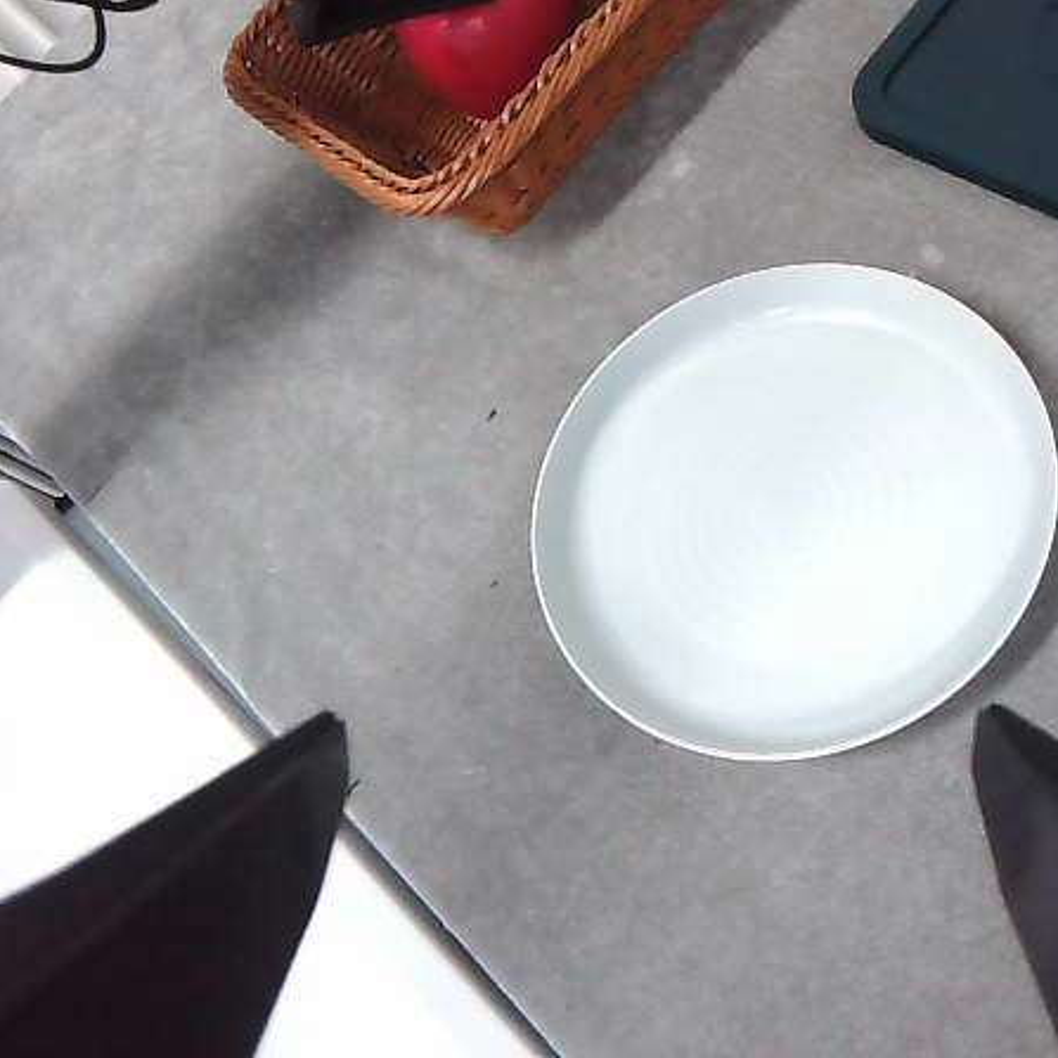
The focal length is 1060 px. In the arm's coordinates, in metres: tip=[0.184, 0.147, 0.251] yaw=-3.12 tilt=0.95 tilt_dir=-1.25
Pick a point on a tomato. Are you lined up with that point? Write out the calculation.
Tomato: at (476, 53)
Where the gripper would land if lowered vertically: (958, 956)
Gap right in the image ≈ -0.148 m
Gap up in the image ≈ 0.358 m
Image right, in the arm's axes = (cos(yaw), sin(yaw)) = (cos(-3.12), sin(-3.12)) = (-1.000, -0.022)
Image up, in the arm's axes = (-sin(yaw), cos(yaw)) = (0.022, -1.000)
Move = gap right * image right + gap up * image up = -0.148 * (-1.000, -0.022) + 0.358 * (0.022, -1.000) = (0.156, -0.355) m
Target = tip + move = (0.184, 0.147) + (0.156, -0.355) = (0.340, -0.208) m
Length of the move = sqrt(0.156^2 + (-0.355)^2) = 0.388 m
Lined up (within 0.02 m)? 0.388 >= 0.02, so no
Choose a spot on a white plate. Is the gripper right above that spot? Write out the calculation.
White plate: at (796, 512)
Where the gripper would land if lowered vertically: (958, 956)
Gap right in the image ≈ -0.035 m
Gap up in the image ≈ 0.145 m
Image right, in the arm's axes = (cos(yaw), sin(yaw)) = (cos(-3.12), sin(-3.12)) = (-1.000, -0.022)
Image up, in the arm's axes = (-sin(yaw), cos(yaw)) = (0.022, -1.000)
Move = gap right * image right + gap up * image up = -0.035 * (-1.000, -0.022) + 0.145 * (0.022, -1.000) = (0.038, -0.144) m
Target = tip + move = (0.184, 0.147) + (0.038, -0.144) = (0.222, 0.003) m
Length of the move = sqrt(0.038^2 + (-0.144)^2) = 0.149 m
Lined up (within 0.02 m)? 0.149 >= 0.02, so no
